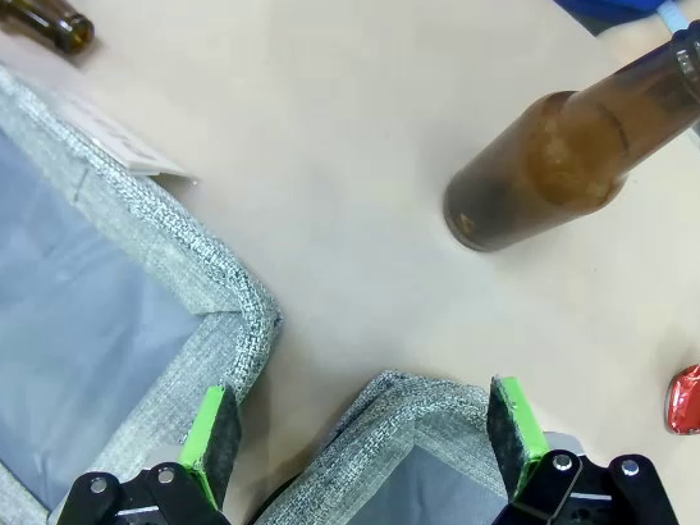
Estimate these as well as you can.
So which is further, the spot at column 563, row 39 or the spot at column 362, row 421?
Given the spot at column 563, row 39 and the spot at column 362, row 421, the farther one from the lens is the spot at column 563, row 39.
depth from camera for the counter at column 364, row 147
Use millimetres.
The distance between the lens and the counter at column 364, row 147 is 271mm.
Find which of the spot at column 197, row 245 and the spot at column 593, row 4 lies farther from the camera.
Given the spot at column 197, row 245 and the spot at column 593, row 4, the farther one from the lens is the spot at column 593, row 4.
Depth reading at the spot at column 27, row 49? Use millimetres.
The estimated depth of the spot at column 27, row 49 from the camera is 251mm.
